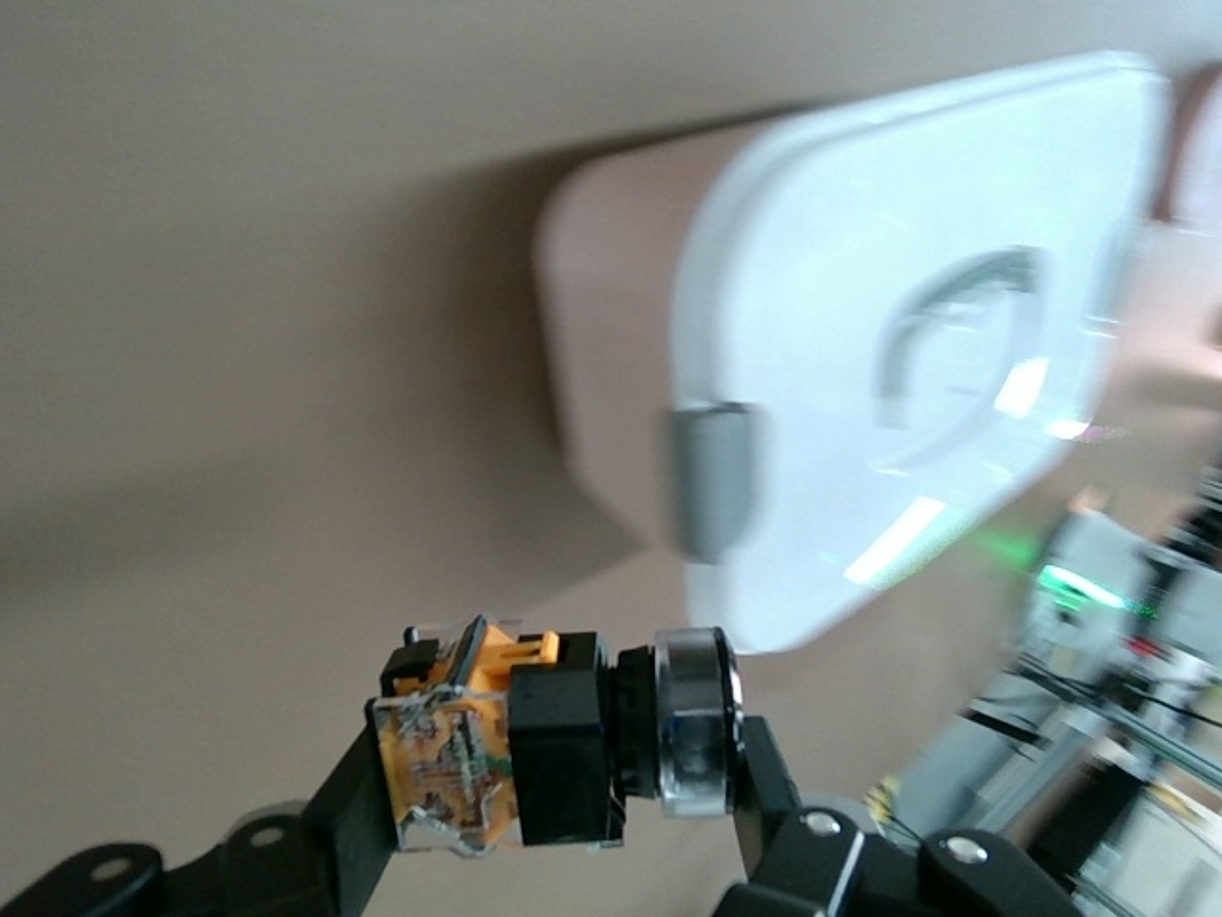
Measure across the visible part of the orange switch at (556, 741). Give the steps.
Real size ≈ 3.9 cm
Opposite edges: (549, 631), (564, 843)
Apparent size = √((564 - 549)² + (843 - 631)²) = 213 px
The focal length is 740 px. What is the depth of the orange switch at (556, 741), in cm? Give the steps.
Depth = focal length · real size / apparent size = 740 · 3.9 / 213 = 13.5 cm
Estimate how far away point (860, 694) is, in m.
0.81
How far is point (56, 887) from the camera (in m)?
0.10
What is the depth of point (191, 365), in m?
0.30
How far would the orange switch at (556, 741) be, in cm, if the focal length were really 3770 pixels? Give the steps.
Depth = focal length · real size / apparent size = 3770 · 3.9 / 213 = 69.0 cm
